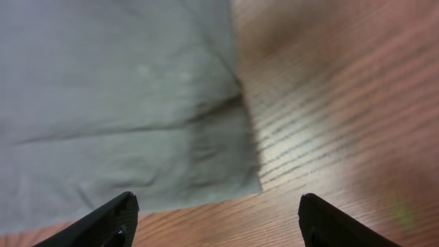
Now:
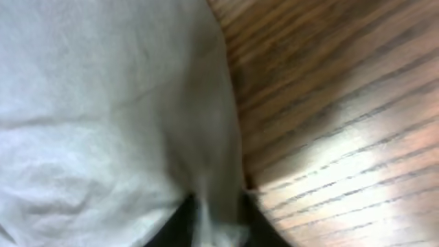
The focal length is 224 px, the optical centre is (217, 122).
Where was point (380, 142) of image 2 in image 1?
[304, 142]
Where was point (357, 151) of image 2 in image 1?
[295, 146]
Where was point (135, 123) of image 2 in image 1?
[189, 131]
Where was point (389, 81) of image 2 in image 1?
[304, 117]
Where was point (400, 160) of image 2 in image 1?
[313, 151]
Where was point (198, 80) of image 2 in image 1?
[224, 112]
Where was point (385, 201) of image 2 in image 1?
[310, 172]
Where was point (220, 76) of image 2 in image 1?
[235, 111]
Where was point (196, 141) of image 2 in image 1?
[220, 141]
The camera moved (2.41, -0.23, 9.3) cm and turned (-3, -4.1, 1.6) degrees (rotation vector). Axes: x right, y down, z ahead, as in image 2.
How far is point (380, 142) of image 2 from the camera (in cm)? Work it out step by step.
Match in image 1: (304, 142)
Lens distortion: small
Without the rotation = (304, 142) rotated by (3, 4.1, -1.6) degrees = (323, 128)
Shift in x = 323 - 380 = -57 px
Pixels from centre = 323 - 217 = 106 px
Depth = (focal length · move right - pixels from centre · move ahead) / shift = (224 · 2.41 - 106 · 9.3) / (-57) = (539.84 - 985.8) / (-57) = -445.96 / (-57) = 7.8 cm
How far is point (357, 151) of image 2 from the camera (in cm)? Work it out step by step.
Match in image 1: (295, 146)
Lens distortion: small
Without the rotation = (295, 146) rotated by (3, 4.1, -1.6) degrees = (314, 132)
Shift in x = 314 - 357 = -43 px
Pixels from centre = 314 - 217 = 97 px
Depth = (focal length · move right - pixels from centre · move ahead) / shift = (224 · 2.41 - 97 · 9.3) / (-43) = (539.84 - 902.1) / (-43) = -362.26 / (-43) = 8.4 cm
